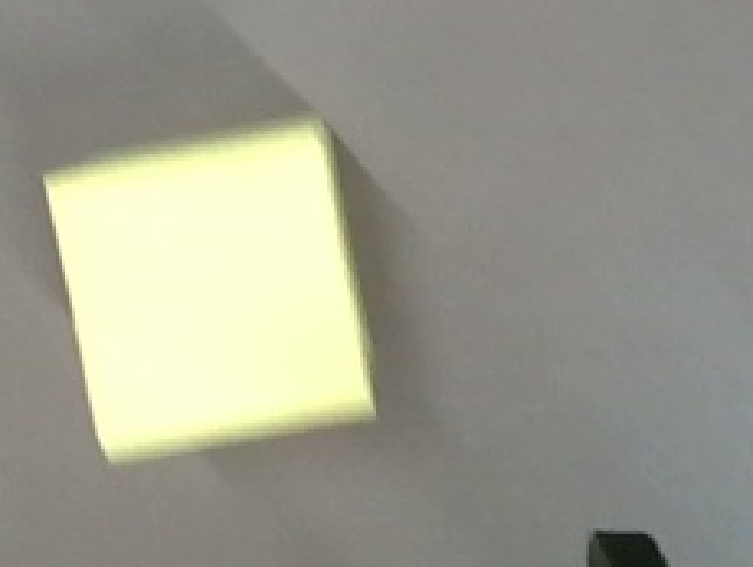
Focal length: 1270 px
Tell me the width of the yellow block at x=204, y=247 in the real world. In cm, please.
Around 6.0 cm across.

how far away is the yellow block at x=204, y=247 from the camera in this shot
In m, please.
0.273 m from the camera.

